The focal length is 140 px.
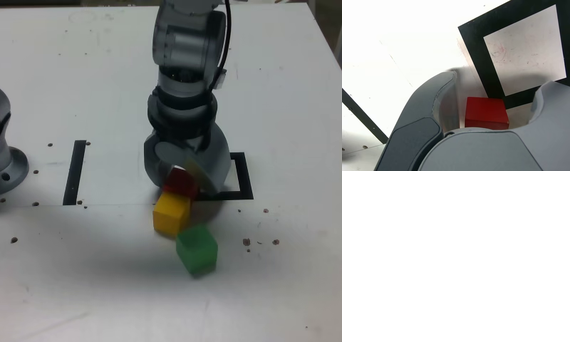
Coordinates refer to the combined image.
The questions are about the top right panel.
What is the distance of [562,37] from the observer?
0.12 m

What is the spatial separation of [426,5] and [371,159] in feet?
0.92

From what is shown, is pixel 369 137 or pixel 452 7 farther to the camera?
pixel 369 137

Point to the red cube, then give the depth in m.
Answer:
(486,113), 0.135 m

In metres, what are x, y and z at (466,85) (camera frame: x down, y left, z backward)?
(0.000, -0.013, -0.156)

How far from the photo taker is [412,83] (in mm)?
164

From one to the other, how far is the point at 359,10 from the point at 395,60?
5.6 centimetres

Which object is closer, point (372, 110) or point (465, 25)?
point (465, 25)

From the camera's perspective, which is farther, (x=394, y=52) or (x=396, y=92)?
(x=396, y=92)

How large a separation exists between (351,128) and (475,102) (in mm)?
207

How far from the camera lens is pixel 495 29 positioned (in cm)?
12.6

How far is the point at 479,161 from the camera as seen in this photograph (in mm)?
51

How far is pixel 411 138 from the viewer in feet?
0.22

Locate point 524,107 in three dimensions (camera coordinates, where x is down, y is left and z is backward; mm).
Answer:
(25, -80, -159)

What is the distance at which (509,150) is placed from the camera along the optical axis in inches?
2.09

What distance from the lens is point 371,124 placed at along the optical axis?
8.21 inches

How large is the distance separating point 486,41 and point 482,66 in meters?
0.03

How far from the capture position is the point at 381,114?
0.642 ft
